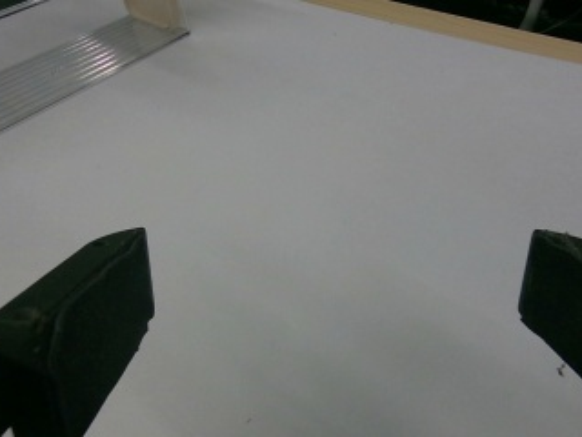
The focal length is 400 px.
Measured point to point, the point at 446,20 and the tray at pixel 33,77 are seventeen inches apart.
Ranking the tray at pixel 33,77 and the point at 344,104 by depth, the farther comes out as the tray at pixel 33,77.
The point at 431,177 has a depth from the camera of ten inches.
